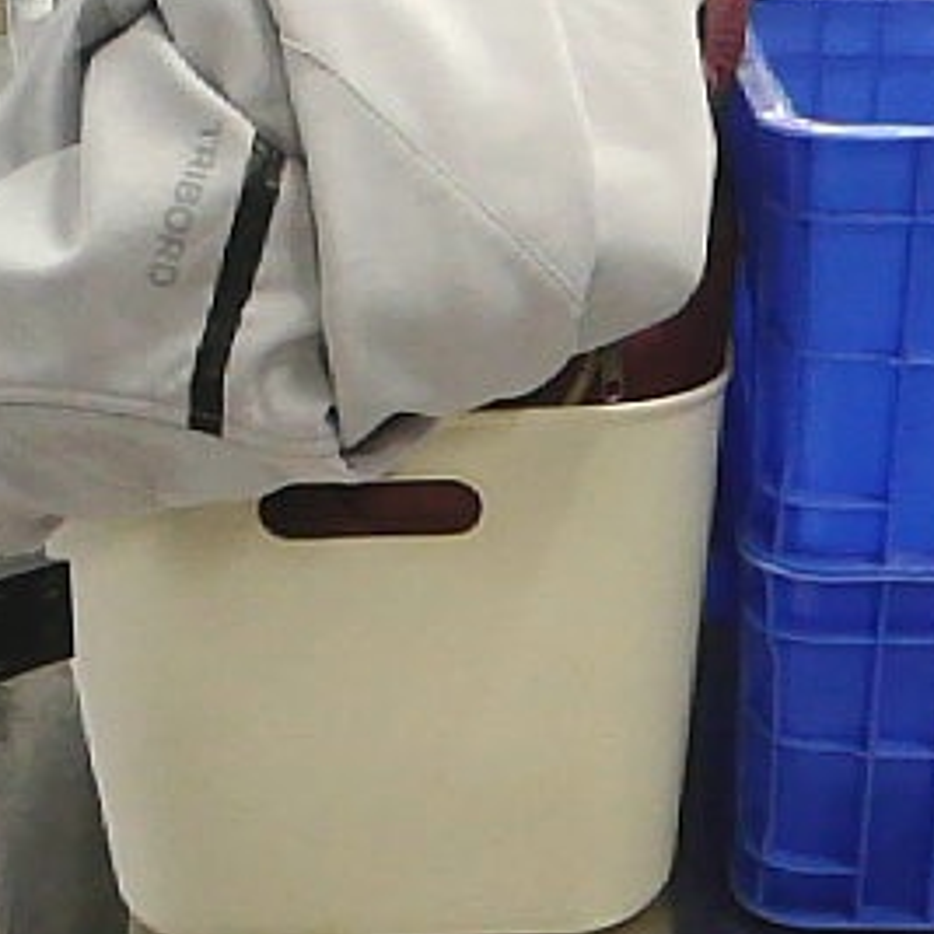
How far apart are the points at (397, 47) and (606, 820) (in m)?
0.31
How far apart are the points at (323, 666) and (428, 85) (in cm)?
22.6
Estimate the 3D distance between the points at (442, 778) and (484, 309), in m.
0.22
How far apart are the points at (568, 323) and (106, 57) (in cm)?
15.5
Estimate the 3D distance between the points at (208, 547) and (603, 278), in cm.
17.8
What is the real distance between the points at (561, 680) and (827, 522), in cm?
11.3
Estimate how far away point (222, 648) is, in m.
0.61
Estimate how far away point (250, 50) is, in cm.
47.4
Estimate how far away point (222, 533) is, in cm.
59.4
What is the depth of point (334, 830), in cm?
65.3
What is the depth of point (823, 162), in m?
0.57
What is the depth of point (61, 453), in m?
0.51
